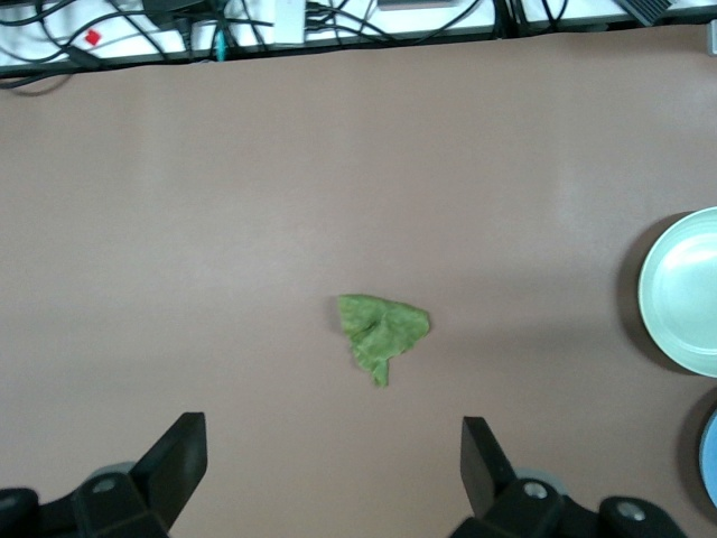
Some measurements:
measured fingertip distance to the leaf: 36 cm
